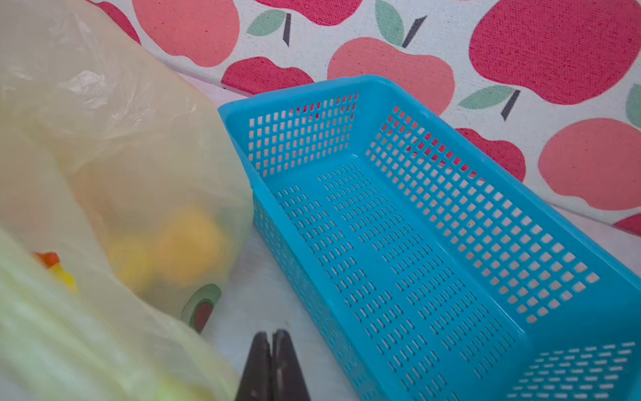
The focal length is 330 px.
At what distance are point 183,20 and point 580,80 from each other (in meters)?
0.571

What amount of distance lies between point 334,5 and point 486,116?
0.273 meters

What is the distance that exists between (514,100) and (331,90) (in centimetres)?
28.2

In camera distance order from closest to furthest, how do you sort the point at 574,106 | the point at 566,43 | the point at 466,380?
the point at 466,380 < the point at 566,43 < the point at 574,106

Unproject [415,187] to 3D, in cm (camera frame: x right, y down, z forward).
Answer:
(11.4, -1.9, 44.2)

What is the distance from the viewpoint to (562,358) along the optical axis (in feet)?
1.125

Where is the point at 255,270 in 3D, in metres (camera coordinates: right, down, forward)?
(-0.069, 0.065, 0.340)

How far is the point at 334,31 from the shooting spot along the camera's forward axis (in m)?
0.472

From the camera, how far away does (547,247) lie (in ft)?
1.197

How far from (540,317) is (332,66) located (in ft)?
1.246

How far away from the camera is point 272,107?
349 mm

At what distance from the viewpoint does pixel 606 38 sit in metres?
0.443

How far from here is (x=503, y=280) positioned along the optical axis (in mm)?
397

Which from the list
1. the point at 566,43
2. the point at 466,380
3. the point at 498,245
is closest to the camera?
the point at 466,380

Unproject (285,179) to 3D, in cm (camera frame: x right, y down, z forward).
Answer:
(-4.7, -2.7, 42.2)

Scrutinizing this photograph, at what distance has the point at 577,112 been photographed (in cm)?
50.6

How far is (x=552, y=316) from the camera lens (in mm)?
374

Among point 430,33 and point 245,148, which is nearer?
point 245,148

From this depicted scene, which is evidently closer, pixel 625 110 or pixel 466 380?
pixel 466 380

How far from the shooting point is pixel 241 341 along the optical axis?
29.6 cm

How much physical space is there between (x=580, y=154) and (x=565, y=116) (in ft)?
0.224

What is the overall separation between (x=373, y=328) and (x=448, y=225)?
154 millimetres
